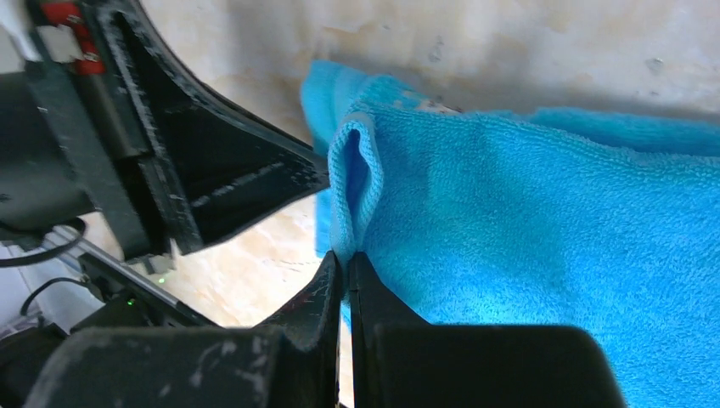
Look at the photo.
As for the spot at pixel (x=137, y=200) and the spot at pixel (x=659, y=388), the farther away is the spot at pixel (x=659, y=388).
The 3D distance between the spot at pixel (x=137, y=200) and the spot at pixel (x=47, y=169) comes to 1.1 inches.
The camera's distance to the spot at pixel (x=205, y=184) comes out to 6.1 inches.
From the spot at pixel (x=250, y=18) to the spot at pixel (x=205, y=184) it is 3.8 inches.
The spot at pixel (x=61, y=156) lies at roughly 4.8 inches from the camera.
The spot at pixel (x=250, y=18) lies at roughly 7.5 inches from the camera.
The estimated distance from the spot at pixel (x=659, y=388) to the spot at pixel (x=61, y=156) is 10.0 inches.
